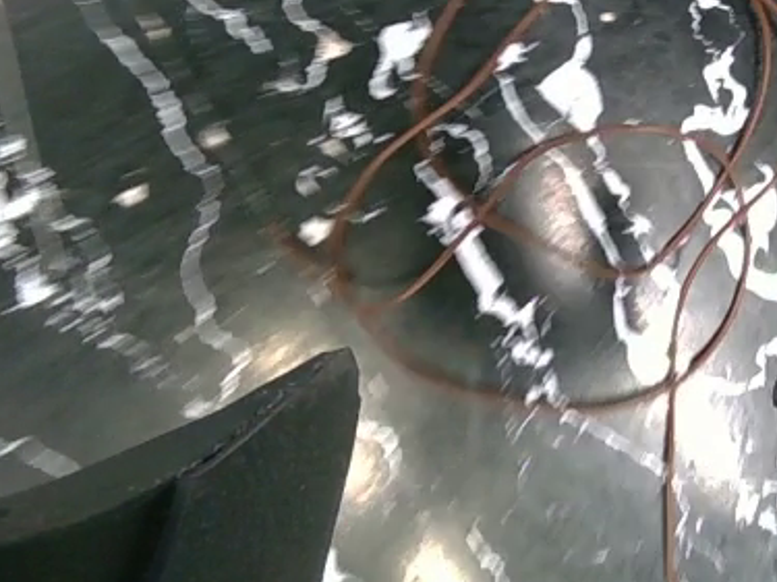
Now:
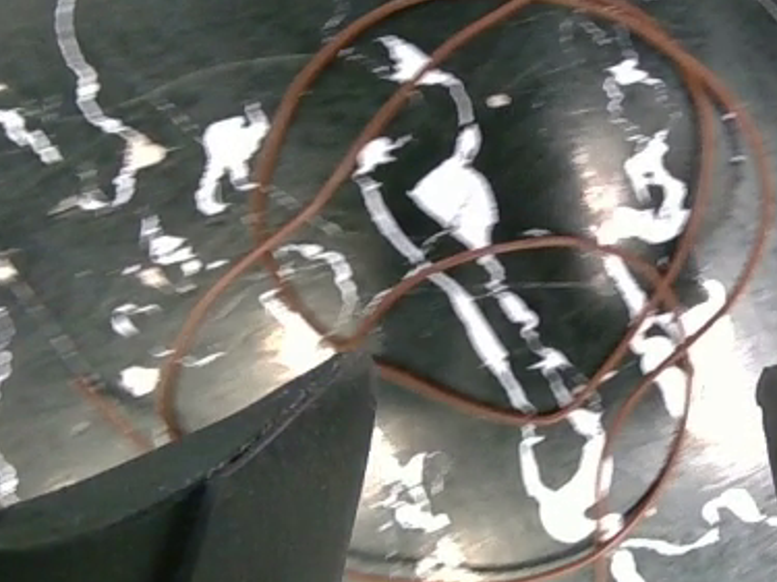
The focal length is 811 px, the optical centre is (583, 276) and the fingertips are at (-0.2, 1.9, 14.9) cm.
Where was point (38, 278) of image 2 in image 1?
[243, 144]
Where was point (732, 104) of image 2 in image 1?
out of view
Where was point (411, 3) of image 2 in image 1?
out of view
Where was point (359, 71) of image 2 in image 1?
out of view
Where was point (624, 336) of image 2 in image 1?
[698, 208]
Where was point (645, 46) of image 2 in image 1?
out of view
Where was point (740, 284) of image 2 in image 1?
out of view
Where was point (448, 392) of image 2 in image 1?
[557, 249]
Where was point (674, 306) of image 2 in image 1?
[737, 186]
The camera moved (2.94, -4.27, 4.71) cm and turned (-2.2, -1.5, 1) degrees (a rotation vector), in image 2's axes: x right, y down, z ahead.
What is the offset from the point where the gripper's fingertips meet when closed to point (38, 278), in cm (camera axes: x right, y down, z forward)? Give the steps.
Same point in image 1: (243, 144)
Lens distortion: small
Without the rotation = (243, 144) rotated by (2.2, 1.5, -1) degrees = (263, 119)
Disparity in x = 263 − 38 = 225 px
Pixels from centre = 263 − 583 = -320 px
Depth = (focal length × move right − pixels from centre × move ahead) / disparity = (811 × 2.94 − (-320) × 4.71) / 225 = (2384.34 − (-1507.2)) / 225 = 3891.54 / 225 = 17.3 cm
Right of the camera ≈ -11.8 cm
Down from the camera ≈ 0.0 cm
From the fingertips = (right, down, depth) − fingertips = (-11.8, 0.0, 17.3) − (-0.2, 1.9, 14.9) = (-11.6, -1.9, 2.4) cm
Would the fingertips close on that exact spot? no
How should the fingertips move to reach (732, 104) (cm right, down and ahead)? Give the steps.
Same point in image 1: out of view, so can't triangulate
Depth ≈ 17.6 cm
Right of the camera = (x − centre x) × depth / focal length = (732 − 583) × 17.6 / 811 = 3.2 cm
Down from the camera = (y − centre y) × depth / focal length = (104 − 276) × 17.6 / 811 = -3.7 cm
From the fingertips = (right, down, depth) − fingertips = (3.2, -3.7, 17.6) − (-0.2, 1.9, 14.9) = (3.4, -5.6, 2.7) cm
Would the fingertips close on that exact spot? no
